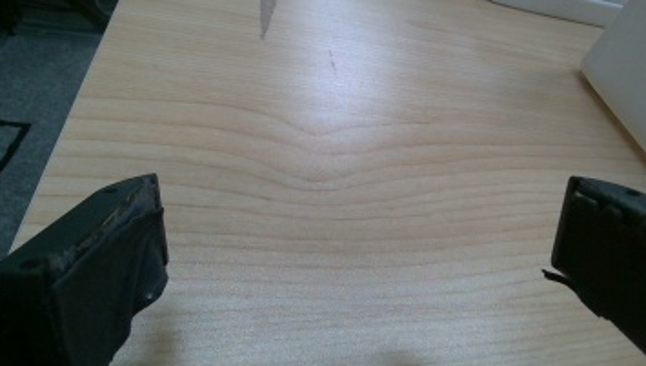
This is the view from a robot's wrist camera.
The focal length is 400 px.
**Estimate how far pixel x=552, y=42 lies from pixel x=403, y=110 in the physical scene.**
around 0.162 m

**If I'm looking through this camera, how far away is pixel x=270, y=73?**
around 0.176 m

**How far is it from pixel x=419, y=197 over to pixel x=270, y=73?**
around 0.085 m

